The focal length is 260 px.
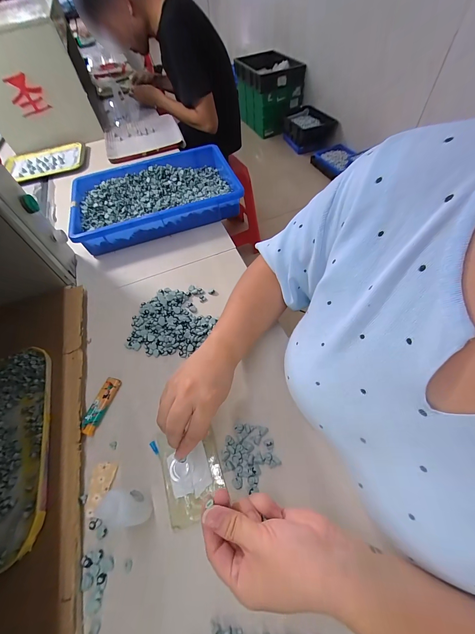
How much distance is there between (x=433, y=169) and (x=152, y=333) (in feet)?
1.296

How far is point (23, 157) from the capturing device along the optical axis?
86.4 centimetres

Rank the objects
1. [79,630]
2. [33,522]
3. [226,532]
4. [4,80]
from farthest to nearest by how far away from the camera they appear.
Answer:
[4,80] → [33,522] → [79,630] → [226,532]

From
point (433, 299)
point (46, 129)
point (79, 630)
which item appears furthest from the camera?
point (46, 129)

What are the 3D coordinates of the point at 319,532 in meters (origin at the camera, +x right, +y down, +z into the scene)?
(0.067, 0.178, 0.210)

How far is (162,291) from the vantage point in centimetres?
47.9

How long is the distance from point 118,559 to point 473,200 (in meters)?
0.456

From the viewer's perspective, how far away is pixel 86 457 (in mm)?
332

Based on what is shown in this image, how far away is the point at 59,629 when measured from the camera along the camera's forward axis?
0.803ft

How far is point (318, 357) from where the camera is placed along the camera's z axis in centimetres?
27.0

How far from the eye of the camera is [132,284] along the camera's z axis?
0.500 m

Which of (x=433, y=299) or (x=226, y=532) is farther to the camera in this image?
(x=226, y=532)

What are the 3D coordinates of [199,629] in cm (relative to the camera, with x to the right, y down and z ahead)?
(-3.6, 29.8, 24.3)

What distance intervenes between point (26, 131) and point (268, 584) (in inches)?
49.19

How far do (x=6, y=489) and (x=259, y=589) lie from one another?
31.5cm

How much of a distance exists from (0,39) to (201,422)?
1.119m

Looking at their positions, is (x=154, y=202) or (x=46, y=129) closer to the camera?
(x=154, y=202)

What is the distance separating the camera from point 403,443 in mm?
215

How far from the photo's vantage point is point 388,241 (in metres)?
0.208

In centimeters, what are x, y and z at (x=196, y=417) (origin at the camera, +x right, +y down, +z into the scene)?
(-4.2, 10.3, 26.2)

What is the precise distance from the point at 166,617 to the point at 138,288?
44.2cm

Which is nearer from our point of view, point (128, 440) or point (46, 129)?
point (128, 440)

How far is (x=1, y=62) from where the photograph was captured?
72.9 centimetres
